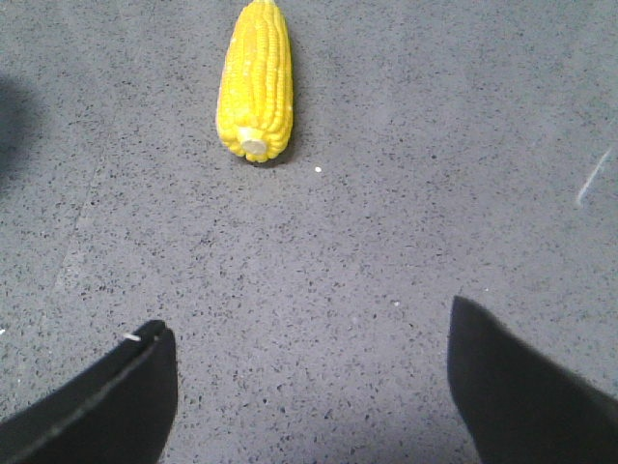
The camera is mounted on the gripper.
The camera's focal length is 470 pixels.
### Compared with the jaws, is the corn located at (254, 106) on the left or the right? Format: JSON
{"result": "left"}

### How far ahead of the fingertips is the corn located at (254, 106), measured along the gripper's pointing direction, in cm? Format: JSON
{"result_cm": 21}

